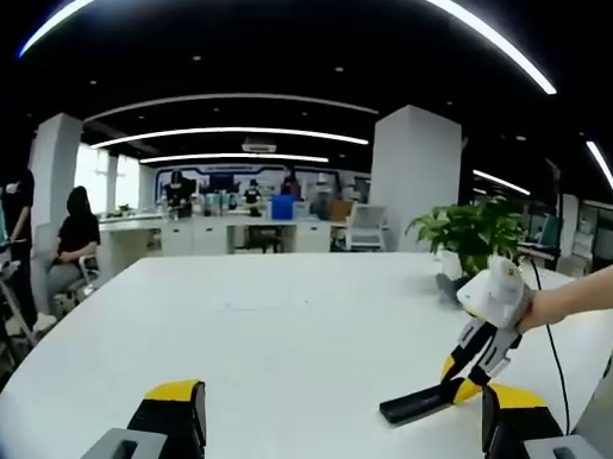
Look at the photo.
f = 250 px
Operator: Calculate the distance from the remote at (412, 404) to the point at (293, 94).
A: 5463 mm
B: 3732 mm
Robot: B
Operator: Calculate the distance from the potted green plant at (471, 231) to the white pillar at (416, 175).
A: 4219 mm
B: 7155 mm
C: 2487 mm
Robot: C
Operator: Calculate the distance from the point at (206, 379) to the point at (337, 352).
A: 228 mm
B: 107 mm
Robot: A
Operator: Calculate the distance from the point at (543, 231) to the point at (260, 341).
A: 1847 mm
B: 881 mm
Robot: A
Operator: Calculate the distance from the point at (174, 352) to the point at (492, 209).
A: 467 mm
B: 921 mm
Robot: B
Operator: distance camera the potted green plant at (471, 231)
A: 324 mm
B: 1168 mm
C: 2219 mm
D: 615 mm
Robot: D
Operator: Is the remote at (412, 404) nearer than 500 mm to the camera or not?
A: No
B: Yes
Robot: B
